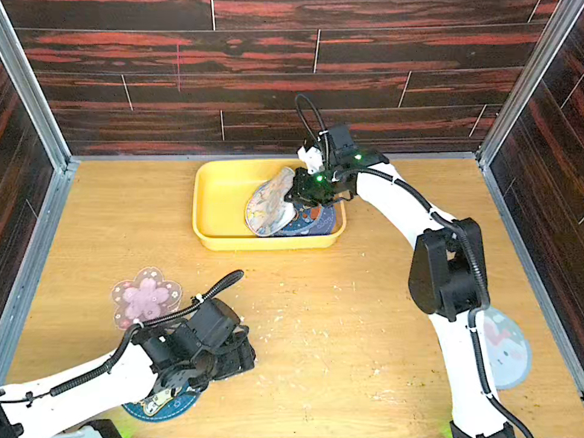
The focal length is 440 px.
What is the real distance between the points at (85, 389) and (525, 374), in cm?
81.0
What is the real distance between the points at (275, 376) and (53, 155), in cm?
83.4
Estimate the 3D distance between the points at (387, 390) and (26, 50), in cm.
105.4
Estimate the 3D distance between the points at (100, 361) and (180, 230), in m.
0.563
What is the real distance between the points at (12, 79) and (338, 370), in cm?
95.7
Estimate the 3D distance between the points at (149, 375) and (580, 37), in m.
1.036
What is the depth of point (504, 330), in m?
0.911
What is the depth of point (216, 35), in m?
0.947
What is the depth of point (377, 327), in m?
0.924
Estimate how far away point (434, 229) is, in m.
0.623
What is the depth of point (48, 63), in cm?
101.3
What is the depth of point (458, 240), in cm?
65.1
